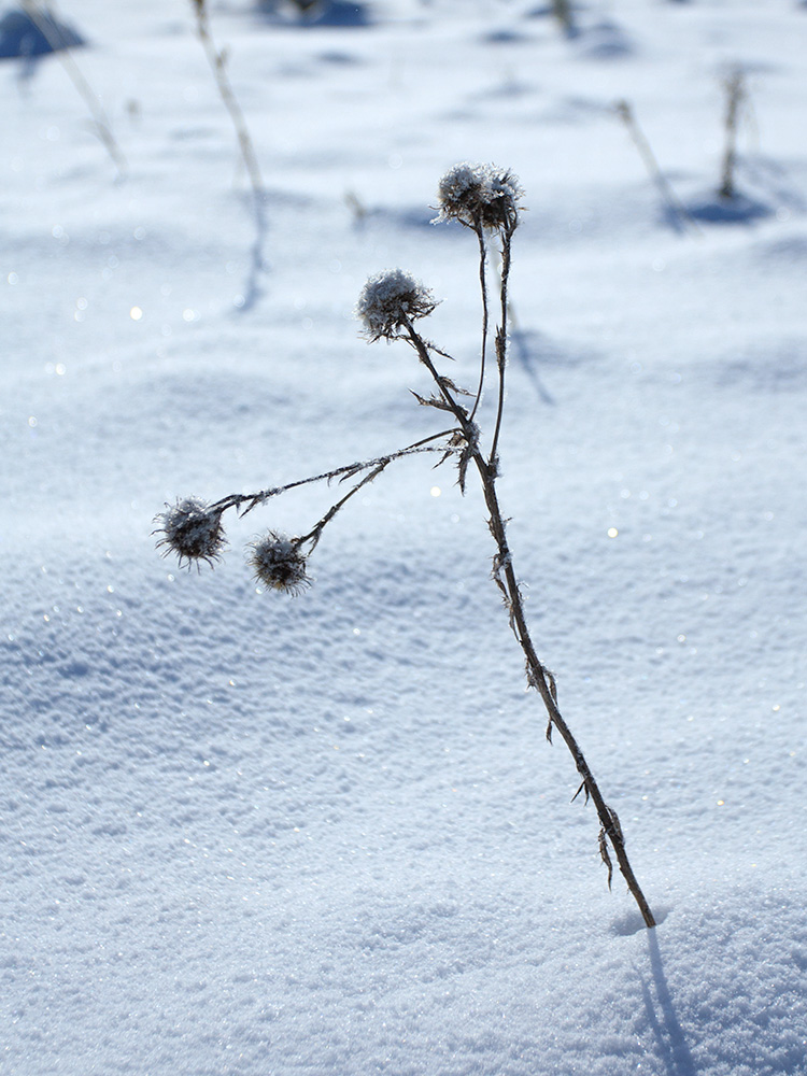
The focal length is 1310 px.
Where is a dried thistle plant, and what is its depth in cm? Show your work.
Position in the image: (454, 443)
Endpoints: (443, 180), (648, 922)
Apparent size = sqrt((648 - 443)^2 + (922 - 180)^2) = 770 px
Real size ≈ 28.3 cm
Depth = focal length * real size / apparent size = 1310 * 28.3 / 770 = 48.1 cm
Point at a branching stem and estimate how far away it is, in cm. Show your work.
Position in the image: (520, 619)
Endpoints: (412, 328), (649, 925)
Apparent size = sqrt((649 - 412)^2 + (925 - 328)^2) = 642 px
Real size ≈ 24.6 cm
Depth = focal length * real size / apparent size = 1310 * 24.6 / 642 = 50.2 cm
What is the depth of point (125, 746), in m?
0.63
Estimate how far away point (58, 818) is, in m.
0.59
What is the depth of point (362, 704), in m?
0.68
